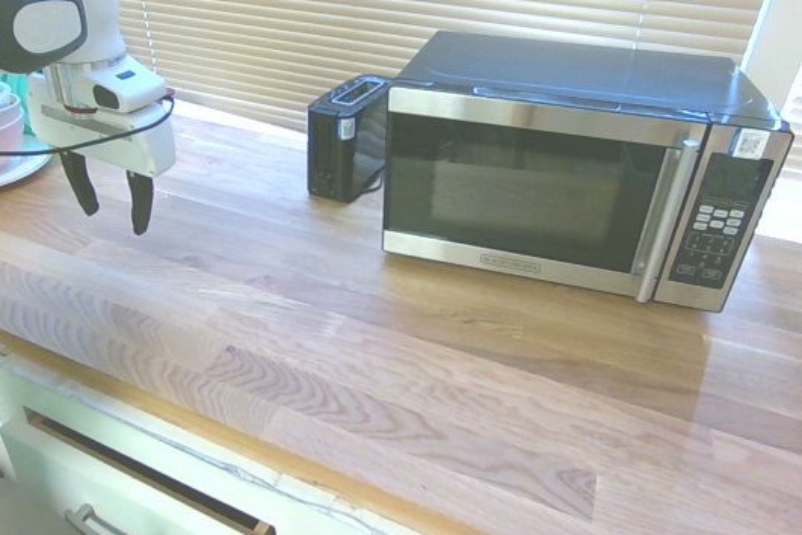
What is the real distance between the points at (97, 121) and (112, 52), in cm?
8.4
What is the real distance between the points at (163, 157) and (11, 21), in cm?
19.7
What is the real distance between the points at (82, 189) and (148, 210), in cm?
9.4
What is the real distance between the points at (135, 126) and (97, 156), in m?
0.09
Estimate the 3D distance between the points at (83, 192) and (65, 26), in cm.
25.7
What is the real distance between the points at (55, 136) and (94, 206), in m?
0.10
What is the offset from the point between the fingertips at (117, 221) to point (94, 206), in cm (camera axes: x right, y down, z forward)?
-3.4, -1.9, 1.3
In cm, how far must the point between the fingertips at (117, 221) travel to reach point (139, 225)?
5.2
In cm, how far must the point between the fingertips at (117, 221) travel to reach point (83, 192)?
5.3
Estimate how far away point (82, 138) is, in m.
0.68
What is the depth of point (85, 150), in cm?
68.8
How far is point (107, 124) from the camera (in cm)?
65.5
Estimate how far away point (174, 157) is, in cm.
66.7
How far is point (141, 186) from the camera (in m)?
0.69
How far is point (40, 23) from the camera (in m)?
0.52
